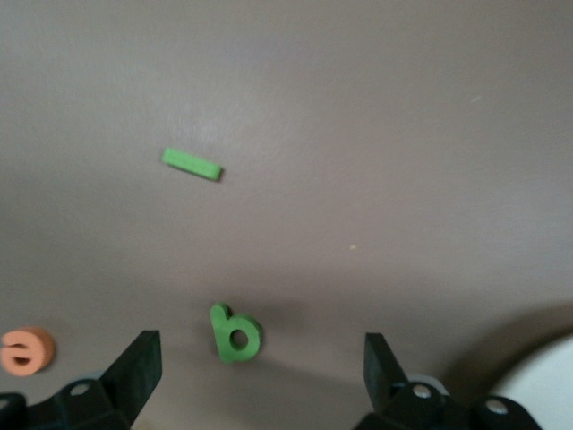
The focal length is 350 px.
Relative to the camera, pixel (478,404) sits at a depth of 9.8 centimeters.
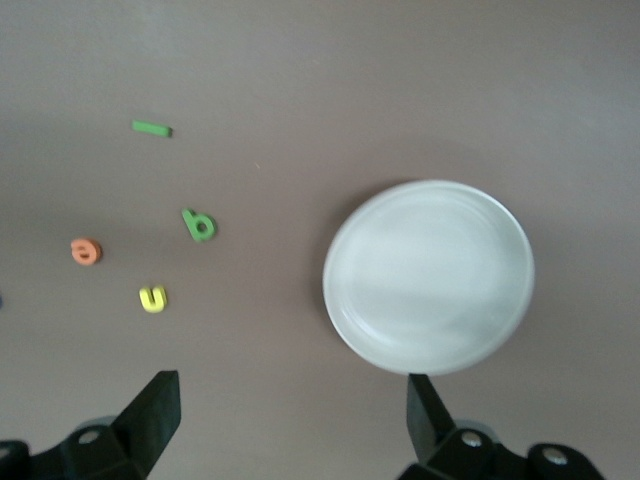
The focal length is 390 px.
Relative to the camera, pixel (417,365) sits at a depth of 40.1 centimeters.
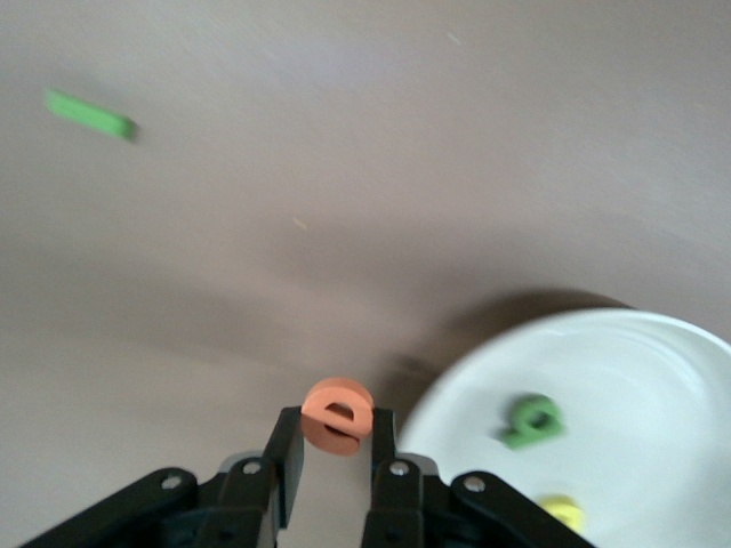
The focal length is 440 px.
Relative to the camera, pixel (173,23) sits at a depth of 18.3 centimeters.
